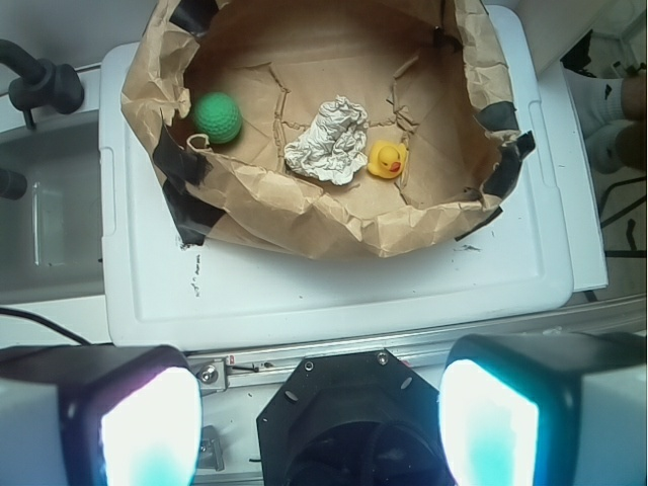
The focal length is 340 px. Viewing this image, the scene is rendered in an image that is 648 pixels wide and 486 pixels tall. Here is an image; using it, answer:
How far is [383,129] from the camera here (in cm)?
29.5

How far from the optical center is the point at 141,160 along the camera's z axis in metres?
0.311

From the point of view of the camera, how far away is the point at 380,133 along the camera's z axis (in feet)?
0.969

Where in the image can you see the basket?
(304, 218)

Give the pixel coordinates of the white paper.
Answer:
[329,141]
